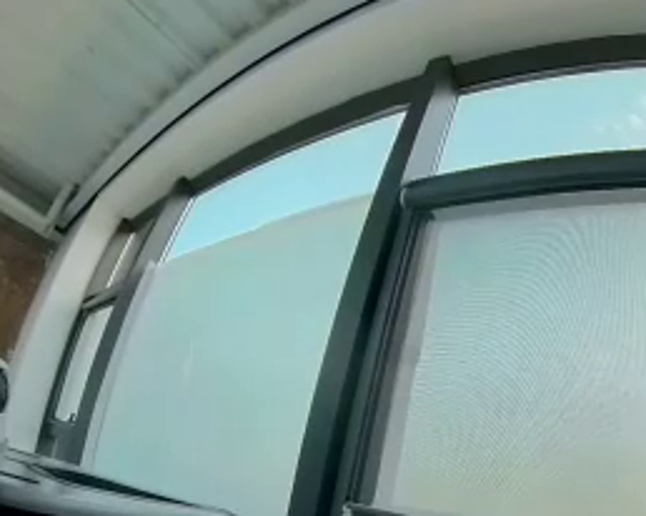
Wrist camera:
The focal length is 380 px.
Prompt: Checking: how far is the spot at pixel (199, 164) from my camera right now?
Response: approximately 225.3 cm

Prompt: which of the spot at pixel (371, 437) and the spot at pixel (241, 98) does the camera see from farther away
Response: the spot at pixel (241, 98)

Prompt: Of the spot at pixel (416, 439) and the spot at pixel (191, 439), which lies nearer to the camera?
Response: the spot at pixel (416, 439)

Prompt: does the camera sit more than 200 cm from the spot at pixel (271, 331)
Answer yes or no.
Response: no

